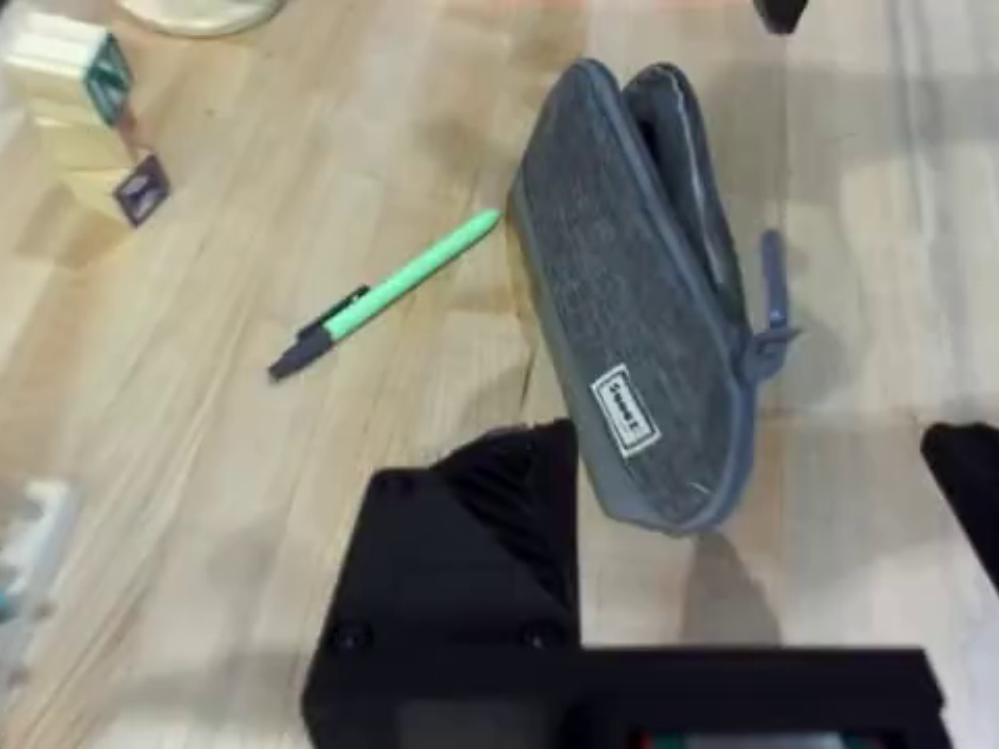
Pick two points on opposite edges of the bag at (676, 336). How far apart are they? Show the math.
True span ≈ 20.9 cm
Edges: (592, 61), (730, 513)
Span in the image = √((730 - 592)² + (513 - 61)²) = 473 px
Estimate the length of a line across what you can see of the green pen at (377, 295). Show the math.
True span ≈ 14.2 cm
Edges: (271, 373), (495, 210)
Span in the image = √((495 - 271)² + (373 - 210)²) = 277 px
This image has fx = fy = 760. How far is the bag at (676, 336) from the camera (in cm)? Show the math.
Distance = focal length · true span / span in the image = 760 · 20.9 / 473 = 33.6 cm
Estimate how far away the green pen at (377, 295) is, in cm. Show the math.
Distance = focal length · true span / span in the image = 760 · 14.2 / 277 = 39.0 cm
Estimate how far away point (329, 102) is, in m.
0.427
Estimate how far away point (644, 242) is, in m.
0.314
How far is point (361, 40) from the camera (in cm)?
45.1
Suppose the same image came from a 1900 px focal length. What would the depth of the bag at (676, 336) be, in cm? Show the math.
Distance = focal length · true span / span in the image = 1900 · 20.9 / 473 = 84.0 cm
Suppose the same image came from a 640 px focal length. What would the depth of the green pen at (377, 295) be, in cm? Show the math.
Distance = focal length · true span / span in the image = 640 · 14.2 / 277 = 32.8 cm
